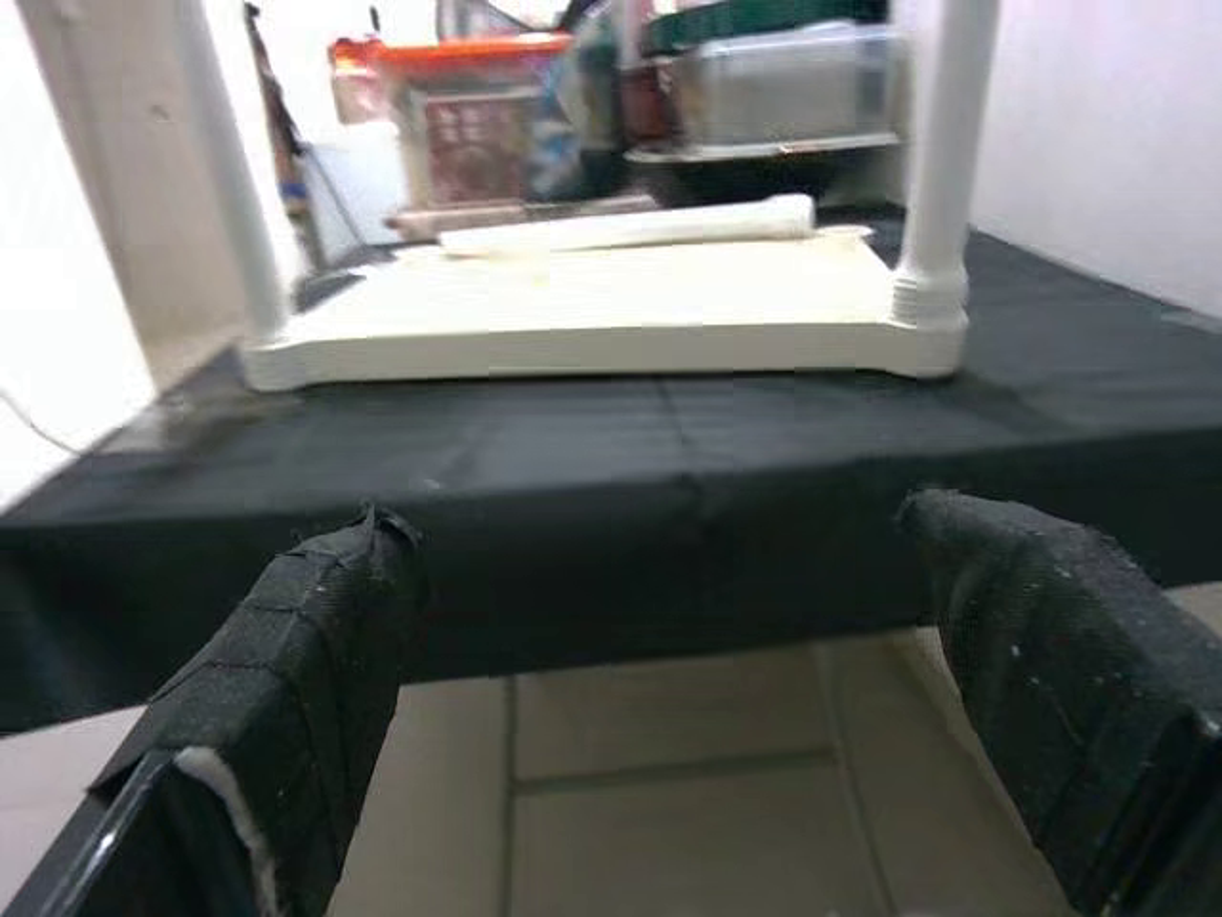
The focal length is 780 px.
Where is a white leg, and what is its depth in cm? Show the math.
Position in the image: (930, 277)
Edge pixels: (915, 158), (974, 165)
Apparent span = sqrt((974 - 915)^2 + (165 - 158)^2) = 59 px
True span: about 3.4 cm
Distance from the camera = focal length * true span / apparent span = 780 * 3.4 / 59 = 44.9 cm
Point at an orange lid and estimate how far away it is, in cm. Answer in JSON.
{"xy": [499, 48], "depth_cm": 130.4}
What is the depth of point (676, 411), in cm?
48.6
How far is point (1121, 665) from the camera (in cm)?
6.6
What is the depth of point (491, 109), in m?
1.335
